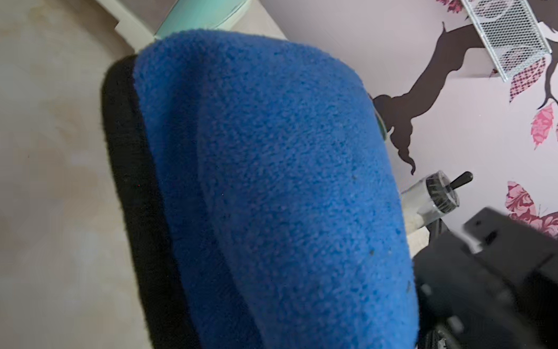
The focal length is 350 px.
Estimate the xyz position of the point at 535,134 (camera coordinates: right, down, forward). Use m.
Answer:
(0.468, -0.069, 0.566)

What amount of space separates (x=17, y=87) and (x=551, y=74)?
68.4cm

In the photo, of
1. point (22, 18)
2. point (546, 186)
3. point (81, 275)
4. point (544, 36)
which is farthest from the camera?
point (546, 186)

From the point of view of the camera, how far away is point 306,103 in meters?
0.08

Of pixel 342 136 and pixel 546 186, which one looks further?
pixel 546 186

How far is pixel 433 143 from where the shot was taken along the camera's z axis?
0.65 meters

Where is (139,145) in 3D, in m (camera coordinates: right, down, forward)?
(-0.031, -0.006, 0.092)

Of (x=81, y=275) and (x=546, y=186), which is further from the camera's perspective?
(x=546, y=186)

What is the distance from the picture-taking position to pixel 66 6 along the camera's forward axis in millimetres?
351

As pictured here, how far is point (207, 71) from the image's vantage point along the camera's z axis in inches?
3.47

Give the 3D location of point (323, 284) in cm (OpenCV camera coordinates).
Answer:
(0.9, 2.0, 6.8)

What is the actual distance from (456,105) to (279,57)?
62.1 cm

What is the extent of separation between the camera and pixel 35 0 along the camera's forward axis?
334mm

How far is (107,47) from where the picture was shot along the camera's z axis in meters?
0.36

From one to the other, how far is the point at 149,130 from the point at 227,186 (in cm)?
2.5

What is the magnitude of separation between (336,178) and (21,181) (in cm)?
24.8

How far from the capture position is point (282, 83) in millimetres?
86

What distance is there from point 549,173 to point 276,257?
2.361 feet

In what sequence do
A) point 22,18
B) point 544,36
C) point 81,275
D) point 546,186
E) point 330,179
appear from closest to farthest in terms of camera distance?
point 330,179 → point 81,275 → point 22,18 → point 544,36 → point 546,186

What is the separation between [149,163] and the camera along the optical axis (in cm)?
9.2

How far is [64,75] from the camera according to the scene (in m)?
0.32

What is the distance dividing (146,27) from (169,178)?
0.29m

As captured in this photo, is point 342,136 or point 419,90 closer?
point 342,136
